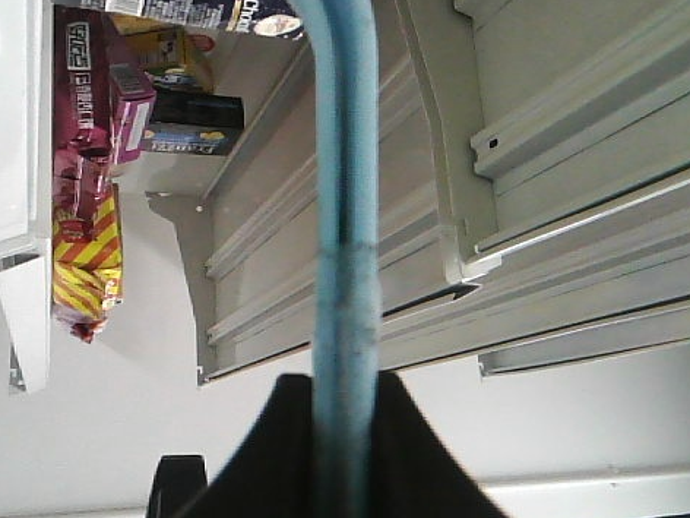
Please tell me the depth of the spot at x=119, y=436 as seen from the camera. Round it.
I'd say 135 centimeters.
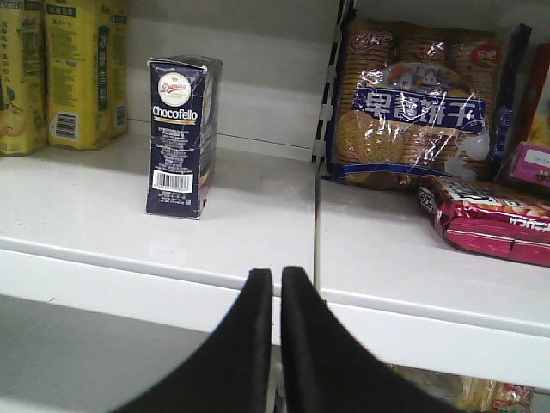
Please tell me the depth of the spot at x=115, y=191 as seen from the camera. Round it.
I'd say 38 centimeters.
